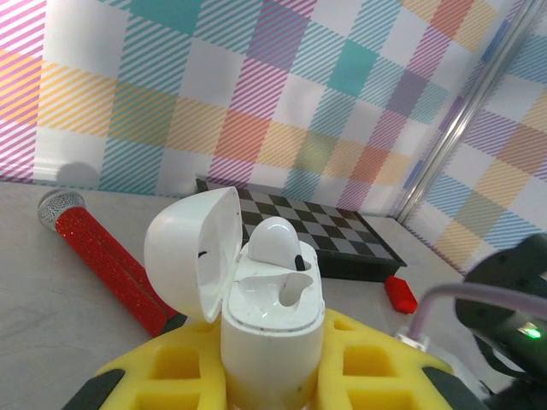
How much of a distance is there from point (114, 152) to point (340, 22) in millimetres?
434

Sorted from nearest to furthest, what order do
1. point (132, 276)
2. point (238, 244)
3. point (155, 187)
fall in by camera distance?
point (238, 244) < point (132, 276) < point (155, 187)

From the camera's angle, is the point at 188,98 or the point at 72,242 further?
the point at 188,98

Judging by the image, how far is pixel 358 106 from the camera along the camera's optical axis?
2.262 feet

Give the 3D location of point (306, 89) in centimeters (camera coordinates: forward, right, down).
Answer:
(61.1, 6.9, -21.3)

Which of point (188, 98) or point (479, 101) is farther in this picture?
point (479, 101)

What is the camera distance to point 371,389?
5.5 centimetres

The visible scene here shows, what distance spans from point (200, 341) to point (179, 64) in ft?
1.64

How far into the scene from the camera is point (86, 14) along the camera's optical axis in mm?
414

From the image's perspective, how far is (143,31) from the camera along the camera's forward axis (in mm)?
450

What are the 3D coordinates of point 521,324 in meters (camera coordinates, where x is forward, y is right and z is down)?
(0.171, 0.131, 0.061)

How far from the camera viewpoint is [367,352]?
6.8 cm

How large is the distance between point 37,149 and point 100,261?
0.771ft

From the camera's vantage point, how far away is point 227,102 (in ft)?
1.83

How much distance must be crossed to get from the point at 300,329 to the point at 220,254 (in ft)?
0.09

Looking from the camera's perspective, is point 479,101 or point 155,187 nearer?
point 155,187

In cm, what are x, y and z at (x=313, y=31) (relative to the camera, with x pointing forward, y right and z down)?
(55.7, 7.5, -29.3)

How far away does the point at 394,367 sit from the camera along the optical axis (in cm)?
6.1

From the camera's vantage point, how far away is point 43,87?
1.416ft

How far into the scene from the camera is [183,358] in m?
0.07

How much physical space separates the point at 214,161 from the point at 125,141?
15.5 cm

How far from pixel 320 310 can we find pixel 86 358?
0.30 m

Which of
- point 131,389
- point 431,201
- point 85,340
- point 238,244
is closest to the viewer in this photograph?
point 131,389
